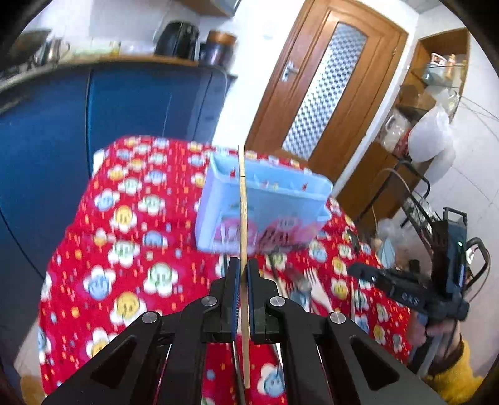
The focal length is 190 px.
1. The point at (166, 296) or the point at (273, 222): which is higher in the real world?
the point at (273, 222)
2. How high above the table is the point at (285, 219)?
6.8 cm
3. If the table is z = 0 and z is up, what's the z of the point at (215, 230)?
3.7 cm
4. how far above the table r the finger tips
9.5 cm
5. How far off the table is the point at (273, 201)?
9.0 cm
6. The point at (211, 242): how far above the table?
1.5 cm
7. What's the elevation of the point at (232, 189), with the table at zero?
9.6 cm
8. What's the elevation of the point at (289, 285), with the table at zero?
0.0 cm
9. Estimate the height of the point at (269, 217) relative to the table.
6.9 cm
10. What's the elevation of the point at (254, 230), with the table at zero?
4.5 cm
